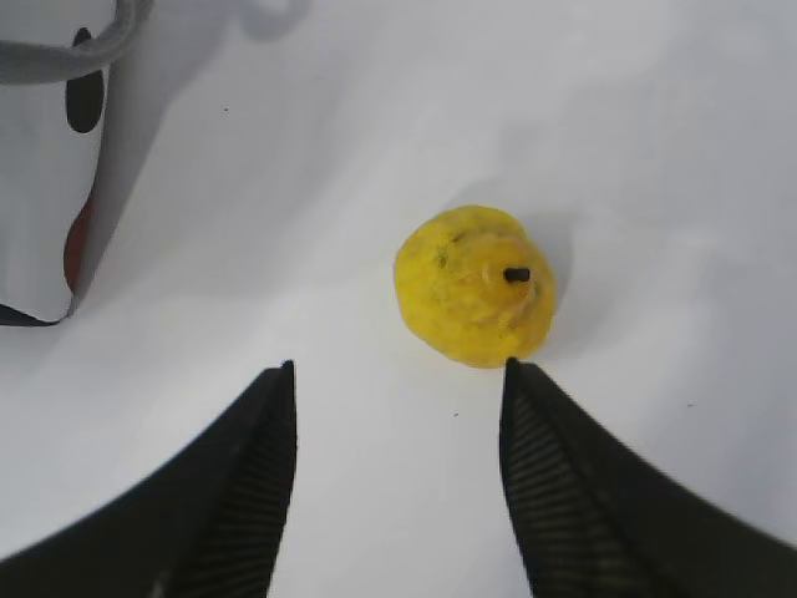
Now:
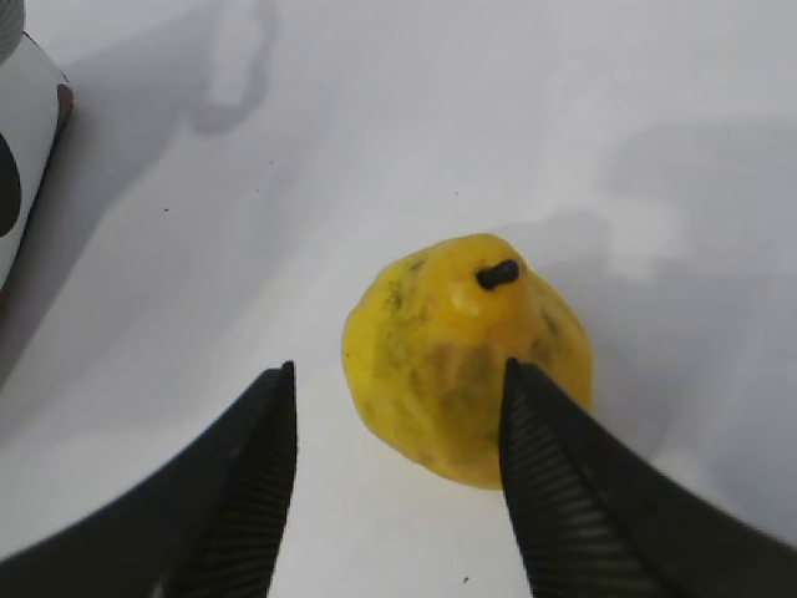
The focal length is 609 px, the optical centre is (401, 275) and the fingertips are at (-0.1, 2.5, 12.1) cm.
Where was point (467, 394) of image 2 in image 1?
[483, 325]
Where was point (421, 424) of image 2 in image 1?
[448, 334]
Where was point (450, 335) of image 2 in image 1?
[479, 299]
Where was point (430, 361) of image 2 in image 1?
[463, 307]
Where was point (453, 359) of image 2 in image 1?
[478, 310]
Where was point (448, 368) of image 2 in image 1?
[473, 312]
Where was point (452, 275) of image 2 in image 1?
[489, 271]
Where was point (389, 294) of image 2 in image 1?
[436, 254]
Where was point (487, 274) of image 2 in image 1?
[510, 273]
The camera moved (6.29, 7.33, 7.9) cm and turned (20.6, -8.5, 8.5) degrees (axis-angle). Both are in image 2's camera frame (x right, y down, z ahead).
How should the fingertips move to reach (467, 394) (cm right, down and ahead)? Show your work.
Match in image 1: (483, 325)
Lens distortion: small
Without the rotation = (483, 325) rotated by (-20.6, 8.5, -8.5) degrees = (617, 546)
Shift in y = 546 - 394 = 152 px
Pixels from centre = 546 - 275 = 271 px
Depth = (focal length * move down - pixels from centre * move ahead) / shift = (609 * 7.33 - 271 * 7.9) / 152 = (4463.97 - 2140.9) / 152 = 2323.07 / 152 = 15.3 cm
Right of the camera = (x - centre x) * depth / focal length = (467 - 401) * 15.3 / 609 = 1.7 cm
Down from the camera = (y - centre y) * depth / focal length = (394 - 275) * 15.3 / 609 = 3.0 cm
From the fingertips = (right, down, depth) - fingertips = (1.7, 3.0, 15.3) - (-0.1, 2.5, 12.1) = (1.8, 0.5, 3.2) cm
Between the fingers? no
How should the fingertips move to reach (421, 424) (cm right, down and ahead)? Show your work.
Match in image 1: (448, 334)
Lens distortion: small
Without the rotation = (448, 334) rotated by (-20.6, 8.5, -8.5) degrees = (579, 562)
Shift in x = 579 - 421 = 158 px
Pixels from centre = 579 - 401 = 178 px
Depth = (focal length * move right - pixels from centre * move ahead) / shift = (609 * 6.29 - 178 * 7.9) / 158 = (3830.61 - 1406.2) / 158 = 2424.41 / 158 = 15.3 cm
Right of the camera = (x - centre x) * depth / focal length = (421 - 401) * 15.3 / 609 = 0.5 cm
Down from the camera = (y - centre y) * depth / focal length = (424 - 275) * 15.3 / 609 = 3.7 cm
From the fingertips = (right, down, depth) - fingertips = (0.5, 3.7, 15.3) - (-0.1, 2.5, 12.1) = (0.6, 1.2, 3.2) cm
Between the fingers? no
